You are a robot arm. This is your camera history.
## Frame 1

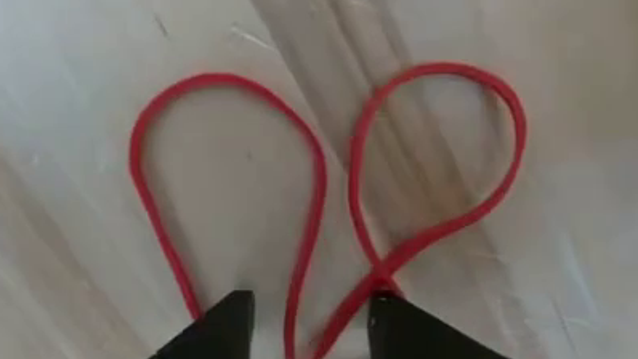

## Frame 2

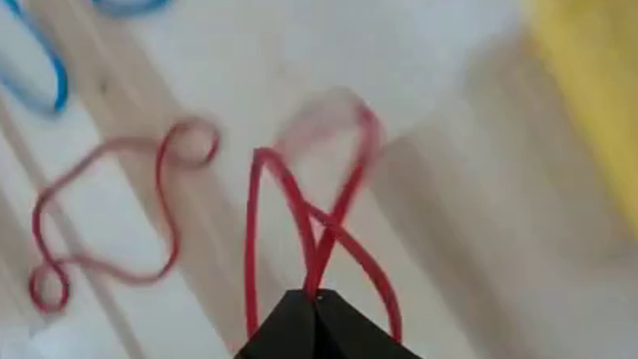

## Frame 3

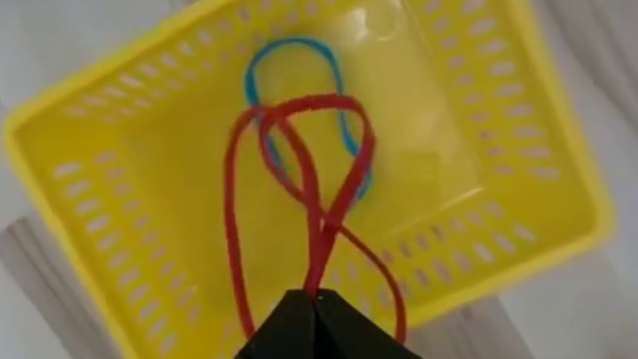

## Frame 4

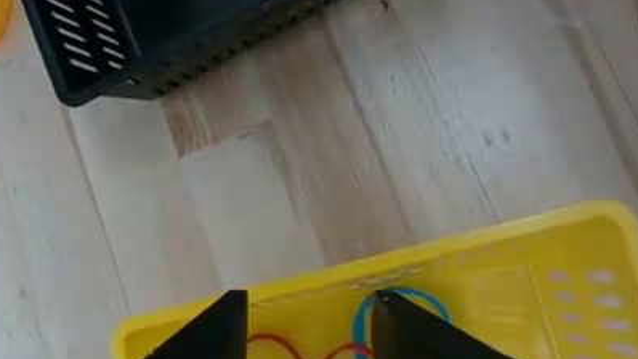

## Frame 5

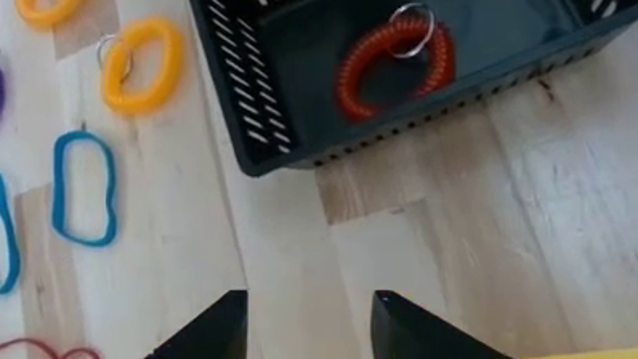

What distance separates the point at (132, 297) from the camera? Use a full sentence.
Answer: The camera sees the point at (132, 297) at a depth of 25.0 cm.
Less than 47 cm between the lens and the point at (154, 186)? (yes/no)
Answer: Yes.
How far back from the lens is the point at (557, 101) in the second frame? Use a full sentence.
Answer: Seen from the camera, the point at (557, 101) in the second frame lies at a depth of 20.6 cm.
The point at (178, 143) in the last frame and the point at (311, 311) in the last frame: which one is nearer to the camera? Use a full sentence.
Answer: In the depth comparison of the point at (178, 143) in the last frame and the point at (311, 311) in the last frame, the closer one is the point at (311, 311) in the last frame.
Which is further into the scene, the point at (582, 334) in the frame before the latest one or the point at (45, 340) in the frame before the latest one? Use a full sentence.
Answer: Seen from the camera, of the point at (582, 334) in the frame before the latest one and the point at (45, 340) in the frame before the latest one the further one is the point at (45, 340) in the frame before the latest one.
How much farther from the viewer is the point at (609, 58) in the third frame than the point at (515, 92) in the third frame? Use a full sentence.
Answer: From the camera, the point at (609, 58) in the third frame is more distant than the point at (515, 92) in the third frame by 4.2 cm.
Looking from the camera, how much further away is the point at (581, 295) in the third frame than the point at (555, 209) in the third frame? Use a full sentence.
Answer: The depth of the point at (581, 295) in the third frame minus the depth of the point at (555, 209) in the third frame comes out to 5.0 cm.
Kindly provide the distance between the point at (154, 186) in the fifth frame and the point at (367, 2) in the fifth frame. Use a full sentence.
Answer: As the crow flies, the point at (154, 186) in the fifth frame to the point at (367, 2) in the fifth frame is 13.9 cm.
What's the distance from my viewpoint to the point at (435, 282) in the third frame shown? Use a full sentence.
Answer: The z-distance from the camera to the point at (435, 282) in the third frame shown is 17.2 cm.
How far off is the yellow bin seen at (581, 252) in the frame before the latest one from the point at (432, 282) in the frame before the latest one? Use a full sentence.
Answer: The 3D distance between the point at (432, 282) in the frame before the latest one and the yellow bin seen at (581, 252) in the frame before the latest one comes to 5.3 cm.
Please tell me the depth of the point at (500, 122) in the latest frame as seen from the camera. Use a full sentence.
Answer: Relative to the camera, the point at (500, 122) in the latest frame sits at a depth of 22.9 cm.
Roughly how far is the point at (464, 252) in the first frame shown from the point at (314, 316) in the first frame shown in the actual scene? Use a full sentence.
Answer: The direct distance between the point at (464, 252) in the first frame shown and the point at (314, 316) in the first frame shown works out to 3.2 cm.
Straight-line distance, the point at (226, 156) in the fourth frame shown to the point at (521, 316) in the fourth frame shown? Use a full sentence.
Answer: Taking depth into account, the point at (226, 156) in the fourth frame shown and the point at (521, 316) in the fourth frame shown are 13.0 cm apart.
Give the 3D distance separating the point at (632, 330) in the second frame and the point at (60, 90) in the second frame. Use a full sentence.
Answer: The Euclidean distance from the point at (632, 330) in the second frame to the point at (60, 90) in the second frame measures 25.8 cm.
